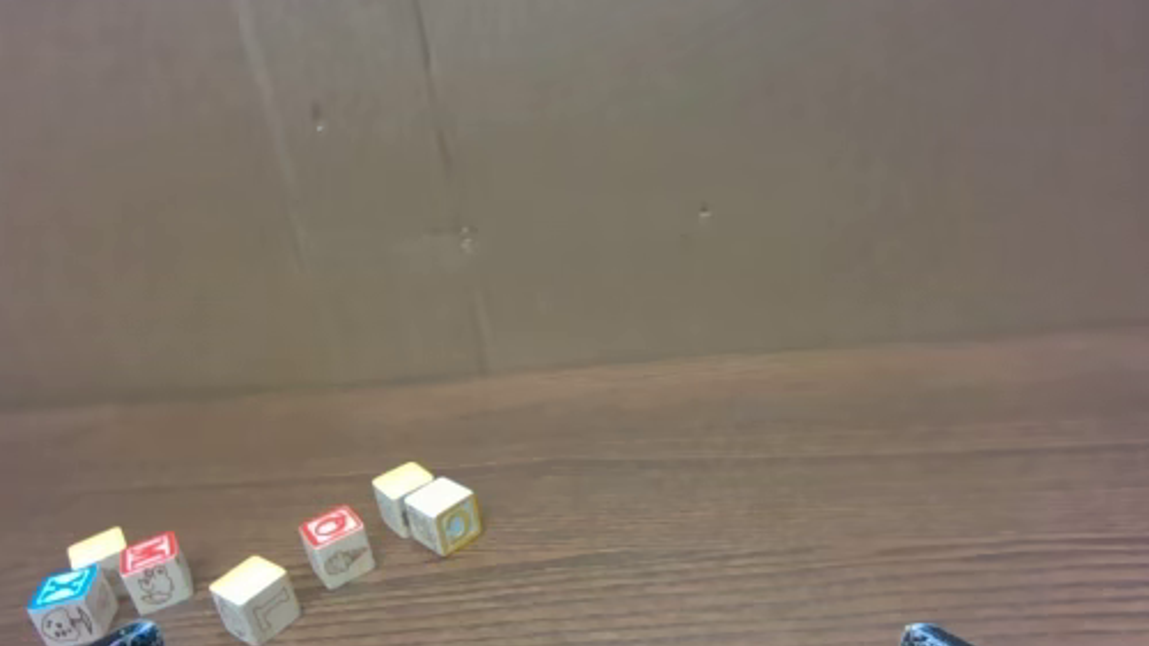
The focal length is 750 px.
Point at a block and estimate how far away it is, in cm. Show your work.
Position in the image: (253, 598)
Edge pixels: (233, 568), (277, 630)
Size in the image = sqrt((277 - 233)^2 + (630 - 568)^2) = 76 px
Physical size: about 4.0 cm
Depth = focal length * physical size / size in the image = 750 * 4.0 / 76 = 39.5 cm
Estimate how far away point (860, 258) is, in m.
0.56
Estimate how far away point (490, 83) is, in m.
0.55
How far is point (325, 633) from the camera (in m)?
0.38
